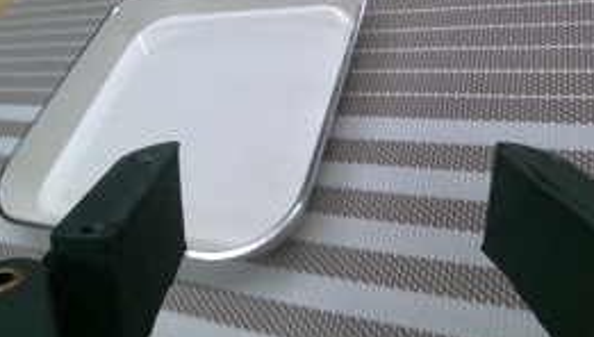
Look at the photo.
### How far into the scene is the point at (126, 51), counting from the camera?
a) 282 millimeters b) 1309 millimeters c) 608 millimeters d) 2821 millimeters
a

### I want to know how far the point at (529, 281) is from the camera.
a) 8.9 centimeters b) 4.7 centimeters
a

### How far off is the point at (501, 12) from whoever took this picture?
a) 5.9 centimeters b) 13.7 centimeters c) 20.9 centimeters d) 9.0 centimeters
c

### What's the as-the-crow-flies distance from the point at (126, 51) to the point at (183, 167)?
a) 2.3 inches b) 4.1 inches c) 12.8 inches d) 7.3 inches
b

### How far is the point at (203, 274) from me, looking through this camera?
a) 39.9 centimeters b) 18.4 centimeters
b

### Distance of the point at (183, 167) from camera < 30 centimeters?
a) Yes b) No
a

